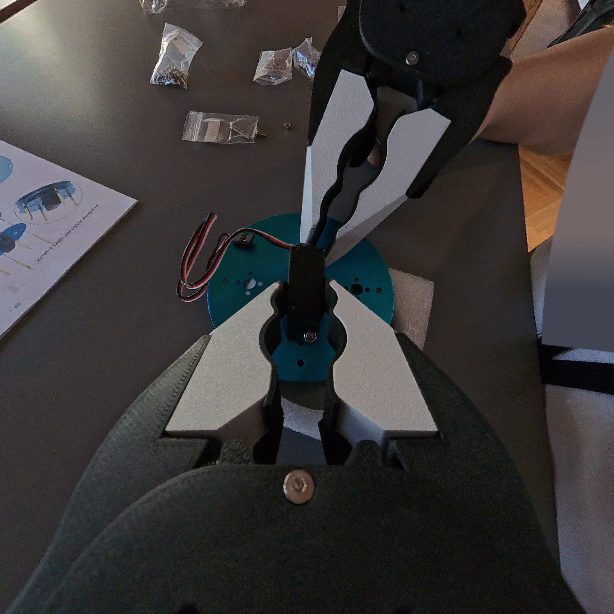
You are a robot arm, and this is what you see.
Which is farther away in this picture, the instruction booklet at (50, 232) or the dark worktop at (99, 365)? That would be the instruction booklet.
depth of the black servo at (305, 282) Around 13.5 centimetres.
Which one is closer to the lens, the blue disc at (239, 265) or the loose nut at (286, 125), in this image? The blue disc is nearer.
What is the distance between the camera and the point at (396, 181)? The depth is 14.3 centimetres.
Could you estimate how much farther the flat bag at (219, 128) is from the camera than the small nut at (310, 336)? by 9.5 centimetres
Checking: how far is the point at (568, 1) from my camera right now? Around 292.2 centimetres.
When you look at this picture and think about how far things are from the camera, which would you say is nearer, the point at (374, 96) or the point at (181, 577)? The point at (181, 577) is the nearer one.
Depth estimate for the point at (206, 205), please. It's roughly 20.7 centimetres from the lens.
